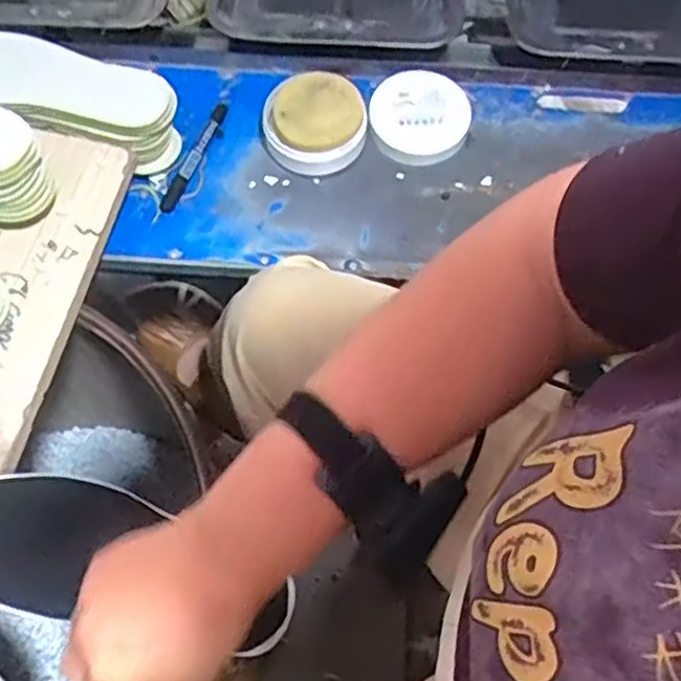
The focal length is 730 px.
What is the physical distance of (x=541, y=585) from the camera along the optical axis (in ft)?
0.86

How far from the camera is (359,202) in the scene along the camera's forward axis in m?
0.74

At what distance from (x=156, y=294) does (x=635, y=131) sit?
0.74 metres

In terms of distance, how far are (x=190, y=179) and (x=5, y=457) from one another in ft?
1.08

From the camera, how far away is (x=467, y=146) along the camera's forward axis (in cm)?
78.8

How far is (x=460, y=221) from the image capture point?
74.8 cm

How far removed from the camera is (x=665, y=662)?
8.46 inches

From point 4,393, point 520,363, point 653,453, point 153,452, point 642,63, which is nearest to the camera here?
point 653,453

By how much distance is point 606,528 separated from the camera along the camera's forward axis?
9.85 inches

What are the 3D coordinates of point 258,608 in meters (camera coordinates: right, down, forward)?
(-0.041, 0.135, 0.366)

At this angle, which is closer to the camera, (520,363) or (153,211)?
(520,363)

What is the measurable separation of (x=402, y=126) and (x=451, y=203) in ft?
0.34

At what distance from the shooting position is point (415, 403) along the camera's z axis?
0.42m

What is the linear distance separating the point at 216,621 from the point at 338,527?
77mm

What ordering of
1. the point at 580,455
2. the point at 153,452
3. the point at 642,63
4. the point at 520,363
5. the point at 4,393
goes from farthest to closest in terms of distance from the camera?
the point at 153,452, the point at 642,63, the point at 4,393, the point at 520,363, the point at 580,455

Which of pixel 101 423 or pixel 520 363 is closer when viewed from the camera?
pixel 520 363

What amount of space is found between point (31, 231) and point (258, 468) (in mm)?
412

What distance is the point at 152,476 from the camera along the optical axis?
3.306ft

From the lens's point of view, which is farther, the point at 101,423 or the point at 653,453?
the point at 101,423

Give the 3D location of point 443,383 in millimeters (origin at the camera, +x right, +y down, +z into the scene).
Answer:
(58, 24, 408)

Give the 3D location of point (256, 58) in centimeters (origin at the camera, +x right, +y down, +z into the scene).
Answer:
(-9.3, -31.3, 80.6)

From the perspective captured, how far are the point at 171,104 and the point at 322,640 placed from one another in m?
0.79

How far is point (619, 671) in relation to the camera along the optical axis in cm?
23.3
